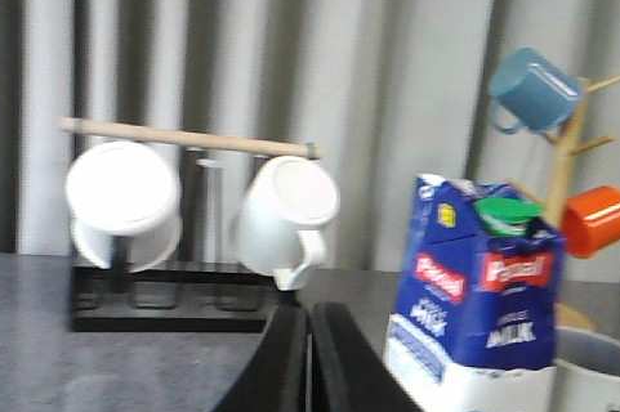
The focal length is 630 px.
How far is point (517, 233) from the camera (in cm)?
33.8
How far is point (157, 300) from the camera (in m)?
0.621
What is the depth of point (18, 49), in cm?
67.9
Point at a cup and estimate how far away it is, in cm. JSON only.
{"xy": [527, 84], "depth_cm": 66.6}
